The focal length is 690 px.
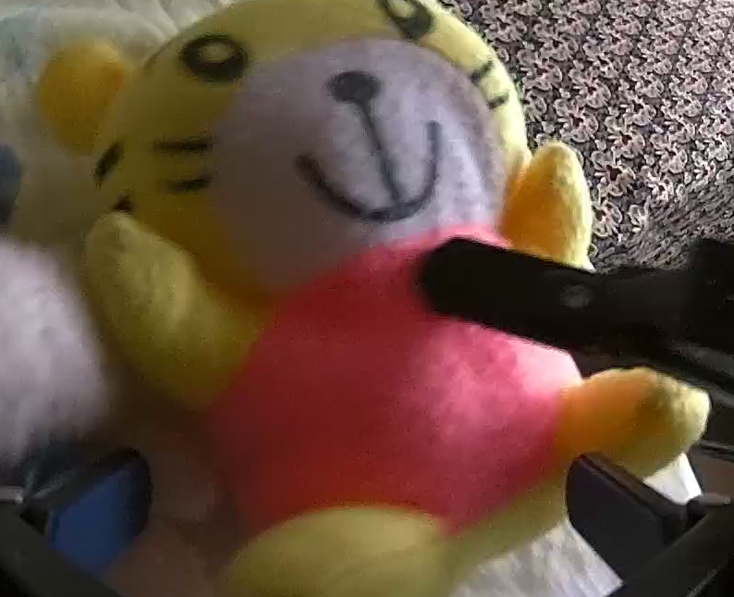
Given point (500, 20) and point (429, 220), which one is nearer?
point (429, 220)

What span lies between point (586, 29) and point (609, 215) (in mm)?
205

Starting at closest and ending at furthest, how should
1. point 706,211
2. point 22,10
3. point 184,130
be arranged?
point 184,130 → point 22,10 → point 706,211

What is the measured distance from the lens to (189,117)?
14.9 cm

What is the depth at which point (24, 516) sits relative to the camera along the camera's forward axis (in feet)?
0.303

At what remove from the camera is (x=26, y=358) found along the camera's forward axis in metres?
0.118

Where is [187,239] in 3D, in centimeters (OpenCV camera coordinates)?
(-3.9, -1.3, 14.6)

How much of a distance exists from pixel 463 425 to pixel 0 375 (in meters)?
0.090

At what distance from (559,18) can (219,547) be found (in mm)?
536

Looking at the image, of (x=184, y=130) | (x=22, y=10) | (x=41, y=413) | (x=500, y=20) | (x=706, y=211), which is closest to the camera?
(x=41, y=413)

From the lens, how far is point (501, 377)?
0.141 metres

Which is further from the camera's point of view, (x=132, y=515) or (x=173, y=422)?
(x=173, y=422)

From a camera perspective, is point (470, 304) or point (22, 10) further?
point (22, 10)

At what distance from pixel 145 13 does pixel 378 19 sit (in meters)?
0.123

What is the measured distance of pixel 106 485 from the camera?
11.5 cm

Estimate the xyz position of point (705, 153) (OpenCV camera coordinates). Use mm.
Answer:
(307, -131, 562)

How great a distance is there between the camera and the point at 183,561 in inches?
6.57

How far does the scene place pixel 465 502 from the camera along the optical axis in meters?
0.134

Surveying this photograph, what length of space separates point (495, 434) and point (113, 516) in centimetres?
7.7

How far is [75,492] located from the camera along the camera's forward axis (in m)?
0.106

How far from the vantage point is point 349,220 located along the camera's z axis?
0.145m

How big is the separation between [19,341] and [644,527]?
115 mm

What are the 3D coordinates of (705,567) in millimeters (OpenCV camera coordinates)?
(42, 33, 73)
